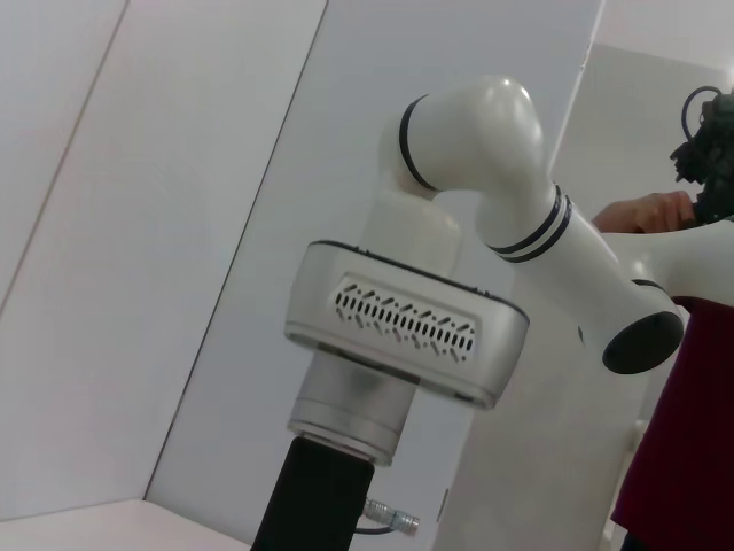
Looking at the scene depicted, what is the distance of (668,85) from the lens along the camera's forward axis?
2.005 meters

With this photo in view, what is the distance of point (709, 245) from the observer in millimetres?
561

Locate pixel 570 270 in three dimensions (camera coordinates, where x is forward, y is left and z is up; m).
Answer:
(0.507, -0.153, 0.006)

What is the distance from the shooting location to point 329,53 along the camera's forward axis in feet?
3.446

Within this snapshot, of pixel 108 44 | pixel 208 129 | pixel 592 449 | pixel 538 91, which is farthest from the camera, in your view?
pixel 592 449

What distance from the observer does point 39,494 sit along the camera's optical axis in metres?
0.758

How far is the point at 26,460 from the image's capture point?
0.724 m

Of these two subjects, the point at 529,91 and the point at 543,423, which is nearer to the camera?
the point at 529,91

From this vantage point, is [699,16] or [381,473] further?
[699,16]

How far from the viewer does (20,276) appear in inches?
25.09

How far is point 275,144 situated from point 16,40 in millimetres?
498

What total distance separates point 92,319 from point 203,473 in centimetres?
32.1

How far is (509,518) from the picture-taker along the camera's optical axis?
6.084 ft

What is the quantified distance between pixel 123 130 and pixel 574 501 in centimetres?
155.9

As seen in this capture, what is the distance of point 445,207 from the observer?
3.269ft

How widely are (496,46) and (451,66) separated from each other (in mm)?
70

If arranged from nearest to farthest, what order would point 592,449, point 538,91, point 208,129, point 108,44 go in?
1. point 108,44
2. point 208,129
3. point 538,91
4. point 592,449

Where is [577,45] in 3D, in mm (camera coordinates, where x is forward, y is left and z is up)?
(1012, -313, 335)

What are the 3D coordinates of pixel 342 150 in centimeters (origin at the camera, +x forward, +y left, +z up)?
(102.4, 2.5, 18.7)

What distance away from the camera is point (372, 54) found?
1042 mm

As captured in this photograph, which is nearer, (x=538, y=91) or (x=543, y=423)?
(x=538, y=91)

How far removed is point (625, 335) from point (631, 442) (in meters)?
1.474

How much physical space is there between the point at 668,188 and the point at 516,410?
743mm
